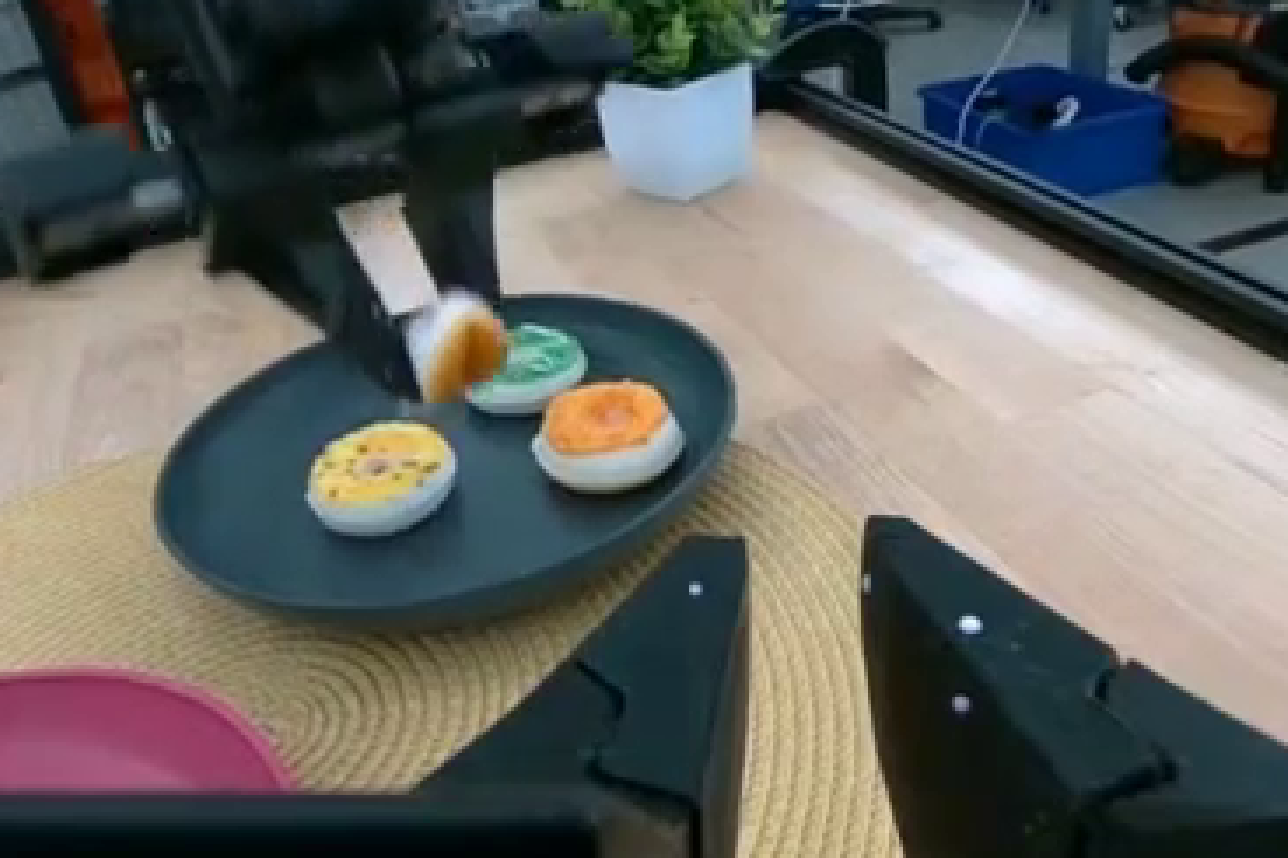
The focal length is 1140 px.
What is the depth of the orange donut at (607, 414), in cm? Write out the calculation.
Real span ~ 4.2 cm
Edge pixels: (544, 418), (666, 418)
Span in the image = 666 - 544 = 122 px
Distance from the camera = focal length * real span / span in the image = 1140 * 4.2 / 122 = 39.2 cm
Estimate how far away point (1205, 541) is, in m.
0.34
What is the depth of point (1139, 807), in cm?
5.7
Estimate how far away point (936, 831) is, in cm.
8.3
